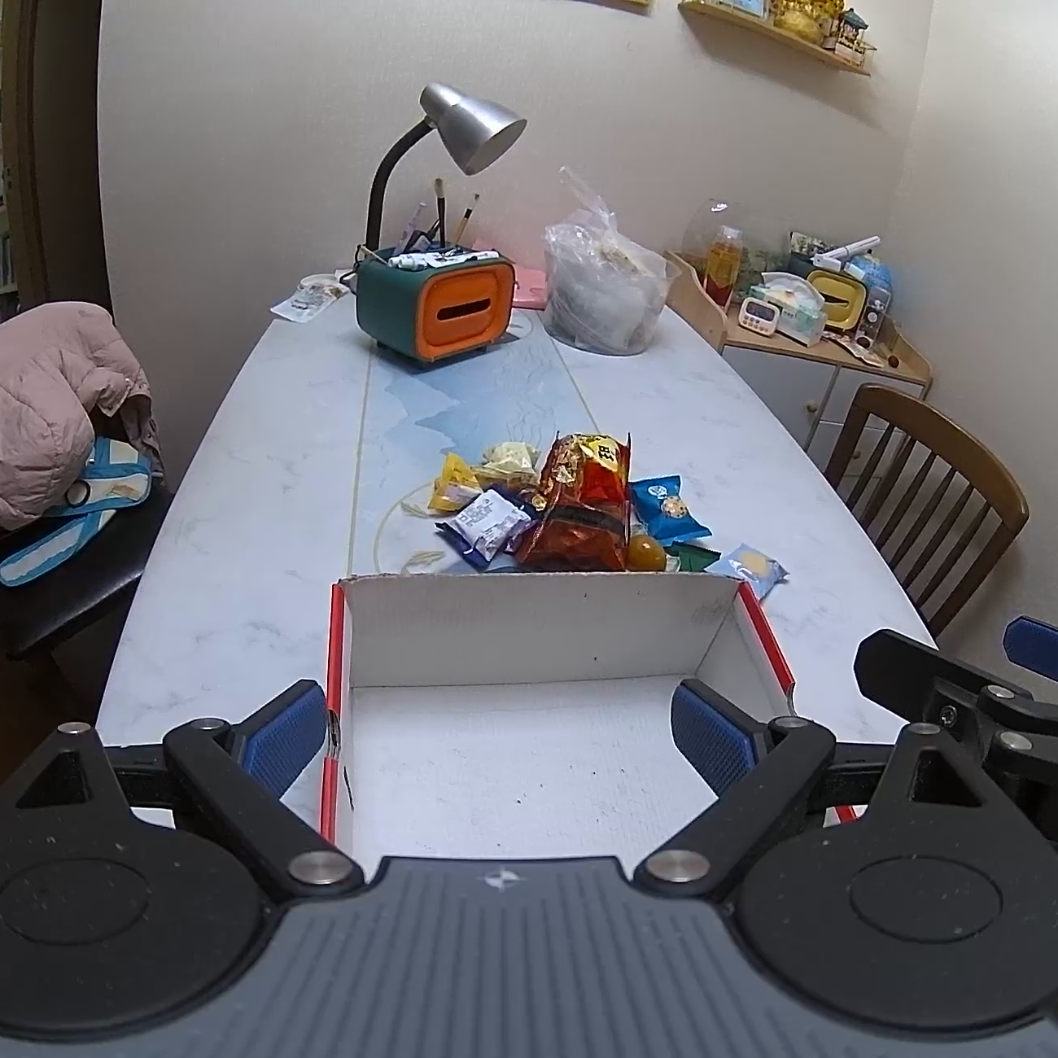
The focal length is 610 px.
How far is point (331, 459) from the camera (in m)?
0.648
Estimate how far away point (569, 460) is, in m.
0.605
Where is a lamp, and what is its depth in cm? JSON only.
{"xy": [471, 129], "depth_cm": 80.3}
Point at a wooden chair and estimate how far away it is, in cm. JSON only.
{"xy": [930, 479], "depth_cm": 103.2}
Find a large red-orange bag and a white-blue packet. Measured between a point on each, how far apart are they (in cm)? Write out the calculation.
Large red-orange bag: at (579, 504), depth ~ 54.0 cm
White-blue packet: at (485, 520), depth ~ 56.6 cm
Gap in the image plane ~ 8.5 cm
Depth gap = 56.6 - 54.0 = 2.6 cm
Distance = sqrt(gap in the image plane**2 + depth gap**2) = sqrt(8.5**2 + 2.6**2) = 8.9 cm
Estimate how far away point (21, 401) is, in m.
0.790
